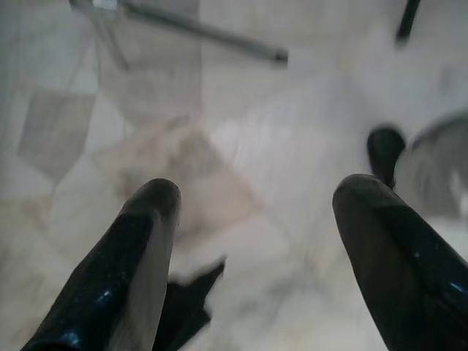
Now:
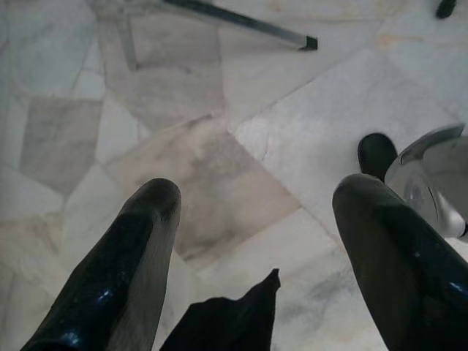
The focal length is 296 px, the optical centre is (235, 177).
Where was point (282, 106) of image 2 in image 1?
[252, 113]
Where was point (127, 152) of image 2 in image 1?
[112, 145]
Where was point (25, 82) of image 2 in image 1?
[30, 75]
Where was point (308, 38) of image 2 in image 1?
[277, 52]
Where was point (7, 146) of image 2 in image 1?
[9, 132]
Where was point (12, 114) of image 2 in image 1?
[15, 103]
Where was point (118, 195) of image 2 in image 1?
[102, 185]
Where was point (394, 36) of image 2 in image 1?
[358, 55]
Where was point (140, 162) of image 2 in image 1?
[122, 156]
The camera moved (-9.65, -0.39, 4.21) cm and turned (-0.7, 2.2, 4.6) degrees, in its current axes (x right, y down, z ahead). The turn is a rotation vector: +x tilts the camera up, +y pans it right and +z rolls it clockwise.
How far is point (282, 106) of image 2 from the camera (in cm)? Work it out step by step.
Match in image 1: (252, 113)
Lens distortion: small
With the camera's turn undone = (252, 113) rotated by (0.7, -2.2, -4.6) degrees = (235, 109)
Disparity in x = 235 − 282 = -47 px
Pixels from centre = 235 − 235 = 0 px
Depth = (focal length × move right − pixels from centre × move ahead) / disparity = (296 × (-9.65) − 0 × 4.21) / (-47) = (-2856.4 − 0) / (-47) = -2856.4 / (-47) = 60.8 cm
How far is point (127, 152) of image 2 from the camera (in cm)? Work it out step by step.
Match in image 1: (112, 145)
Lens distortion: small
With the camera's turn undone = (112, 145) rotated by (0.7, -2.2, -4.6) degrees = (96, 151)
Disparity in x = 96 − 127 = -31 px
Pixels from centre = 96 − 235 = -139 px
Depth = (focal length × move right − pixels from centre × move ahead) / disparity = (296 × (-9.65) − (-139) × 4.21) / (-31) = (-2856.4 − (-585.19)) / (-31) = -2271.21 / (-31) = 73.3 cm
